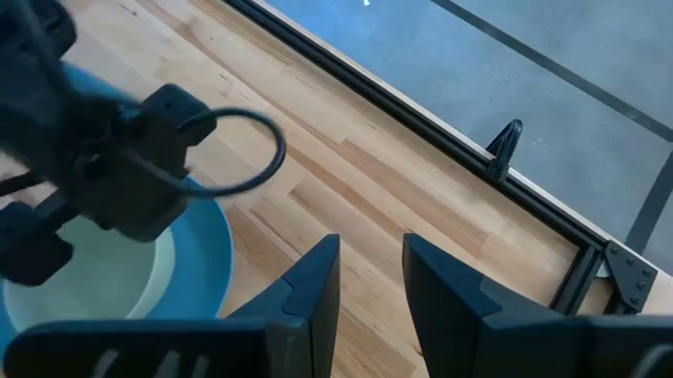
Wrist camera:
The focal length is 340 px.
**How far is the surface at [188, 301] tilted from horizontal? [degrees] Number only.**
0

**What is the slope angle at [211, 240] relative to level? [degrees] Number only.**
33

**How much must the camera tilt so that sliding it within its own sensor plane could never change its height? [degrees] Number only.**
22

